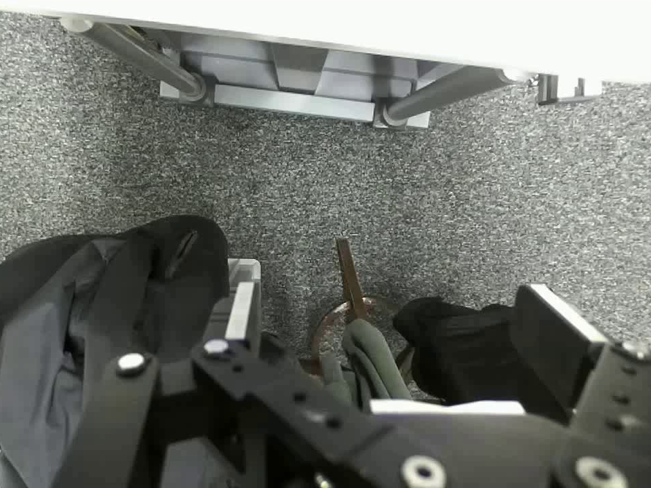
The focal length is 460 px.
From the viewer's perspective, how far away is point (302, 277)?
1187 mm

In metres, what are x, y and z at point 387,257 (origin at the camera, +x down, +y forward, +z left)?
(0.035, 1.194, -0.155)

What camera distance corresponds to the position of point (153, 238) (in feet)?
2.161

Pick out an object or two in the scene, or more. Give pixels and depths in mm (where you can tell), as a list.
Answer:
- white desk (314, 24)
- green hoodie (371, 353): 682 mm
- dark coat (463, 339): 700 mm

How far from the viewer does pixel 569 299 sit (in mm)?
1251

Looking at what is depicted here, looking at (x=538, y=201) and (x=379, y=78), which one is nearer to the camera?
(x=379, y=78)

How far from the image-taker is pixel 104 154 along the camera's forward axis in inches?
43.06

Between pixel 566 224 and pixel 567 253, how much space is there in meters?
0.076

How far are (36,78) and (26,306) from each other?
2.761 feet

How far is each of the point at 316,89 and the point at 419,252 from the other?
480 mm

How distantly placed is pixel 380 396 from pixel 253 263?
64.2cm

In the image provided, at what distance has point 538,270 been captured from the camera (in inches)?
48.42

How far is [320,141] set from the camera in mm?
1127

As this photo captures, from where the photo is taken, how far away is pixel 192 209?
1134 millimetres

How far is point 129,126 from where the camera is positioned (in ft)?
3.564

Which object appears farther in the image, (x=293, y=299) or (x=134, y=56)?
(x=293, y=299)

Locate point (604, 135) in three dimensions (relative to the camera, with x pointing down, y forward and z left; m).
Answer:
(-0.265, 1.178, -0.674)

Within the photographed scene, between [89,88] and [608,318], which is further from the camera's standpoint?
[608,318]
